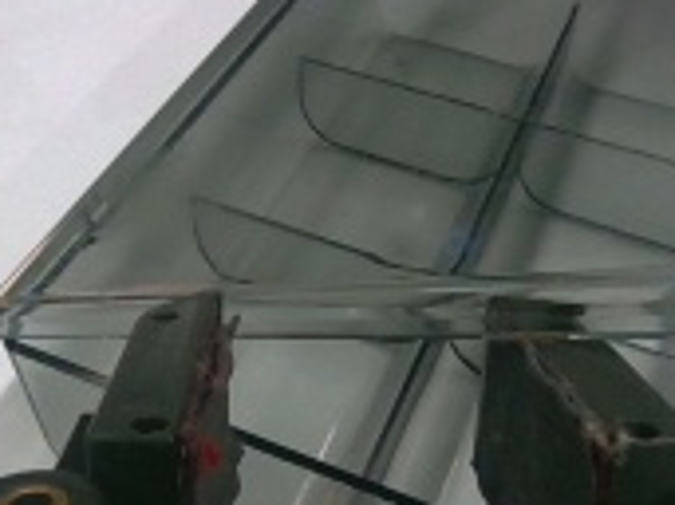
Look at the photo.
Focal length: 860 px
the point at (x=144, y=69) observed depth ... 268 millimetres.
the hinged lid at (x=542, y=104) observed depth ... 256 millimetres.
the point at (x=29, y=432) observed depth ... 176 millimetres.
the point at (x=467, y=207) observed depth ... 228 millimetres.
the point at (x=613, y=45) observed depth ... 258 millimetres.
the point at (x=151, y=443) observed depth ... 72 millimetres.
